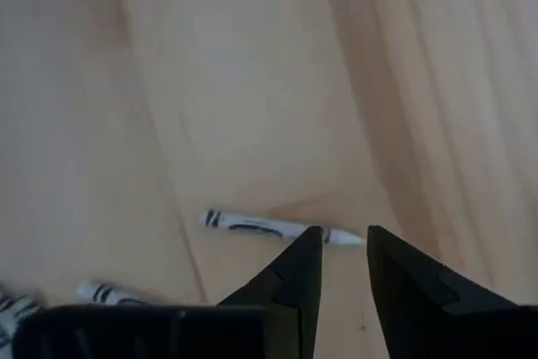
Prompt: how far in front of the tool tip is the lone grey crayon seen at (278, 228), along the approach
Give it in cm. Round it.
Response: 7 centimetres

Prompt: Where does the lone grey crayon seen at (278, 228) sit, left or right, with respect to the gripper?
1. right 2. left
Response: 2.

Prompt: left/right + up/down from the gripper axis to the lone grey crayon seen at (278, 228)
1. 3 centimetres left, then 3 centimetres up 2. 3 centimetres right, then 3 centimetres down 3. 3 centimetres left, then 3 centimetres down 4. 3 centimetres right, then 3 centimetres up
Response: 3.

